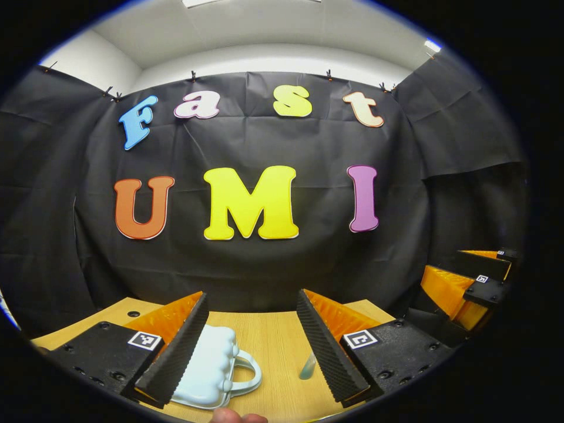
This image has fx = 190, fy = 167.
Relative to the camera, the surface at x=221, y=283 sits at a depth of 626 millimeters.
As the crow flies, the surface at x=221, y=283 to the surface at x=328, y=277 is 416 millimeters.
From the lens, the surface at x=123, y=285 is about 554 millimeters away.
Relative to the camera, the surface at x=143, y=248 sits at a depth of 588 millimeters.
